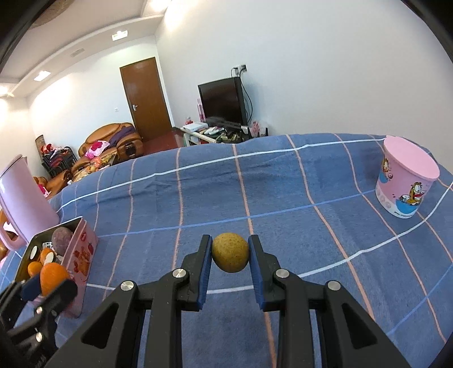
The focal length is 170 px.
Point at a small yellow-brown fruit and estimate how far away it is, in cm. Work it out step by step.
Position in the image: (230, 256)
Edges: (230, 232), (230, 273)
Size in pixels = 273 - 232 = 41 px
Real size ≈ 2.7 cm
Distance from the camera = focal length × real size / size in pixels = 170 × 2.7 / 41 = 11.2 cm
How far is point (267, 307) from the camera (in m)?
0.064
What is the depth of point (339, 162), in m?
0.223
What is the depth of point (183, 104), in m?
2.820
